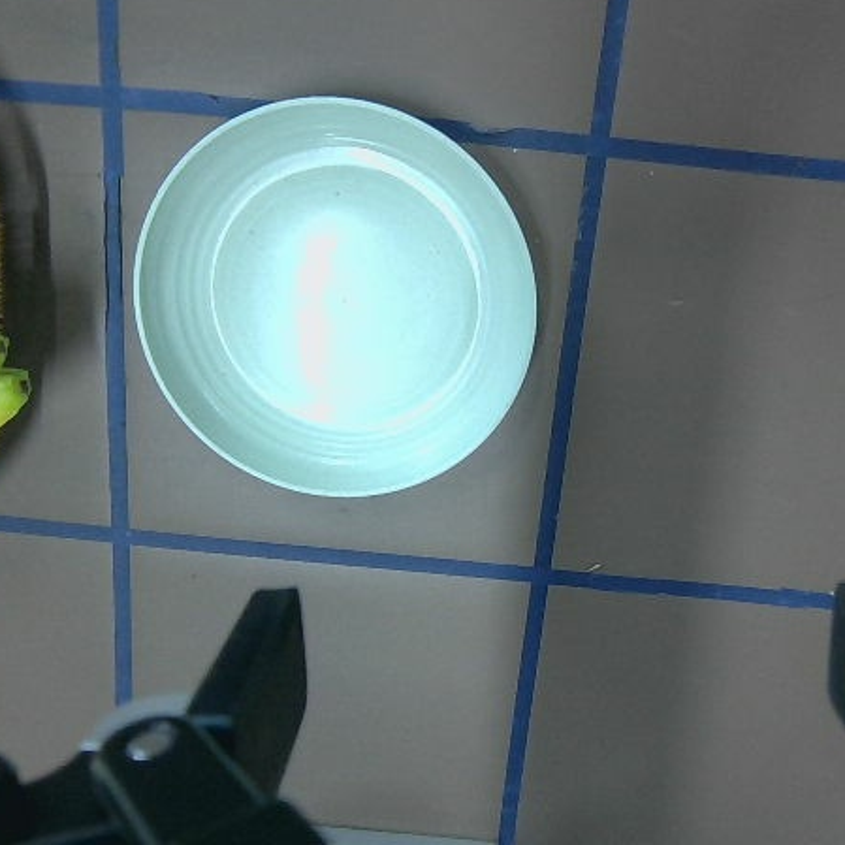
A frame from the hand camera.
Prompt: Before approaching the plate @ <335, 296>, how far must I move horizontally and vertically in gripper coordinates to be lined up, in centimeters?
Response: left by 10.2, up by 2.6

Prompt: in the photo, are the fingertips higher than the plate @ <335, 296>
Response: no

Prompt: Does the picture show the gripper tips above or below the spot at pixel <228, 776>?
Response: above

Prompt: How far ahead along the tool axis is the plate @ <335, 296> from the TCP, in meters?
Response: 0.293

